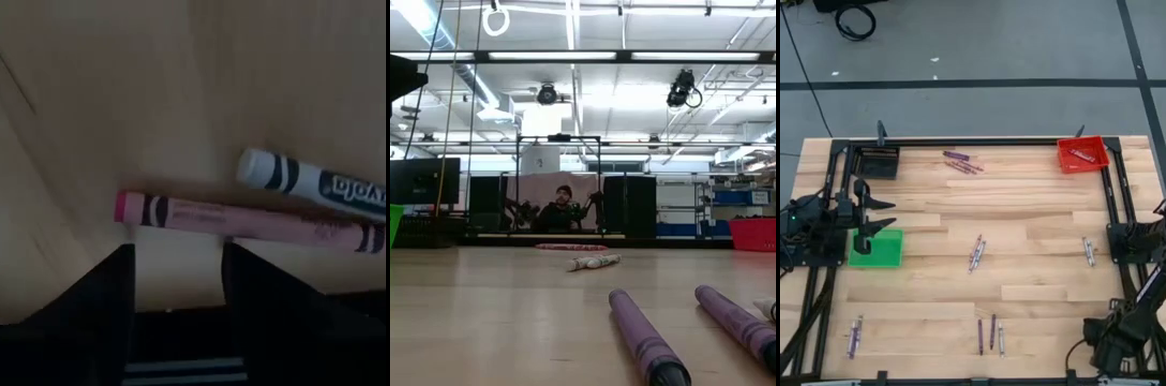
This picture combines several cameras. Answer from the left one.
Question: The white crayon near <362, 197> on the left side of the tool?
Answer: Nope

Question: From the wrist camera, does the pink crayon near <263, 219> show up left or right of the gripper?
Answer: Right, I think.

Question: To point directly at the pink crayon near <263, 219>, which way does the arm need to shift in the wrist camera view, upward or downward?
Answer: Camera frame says up.

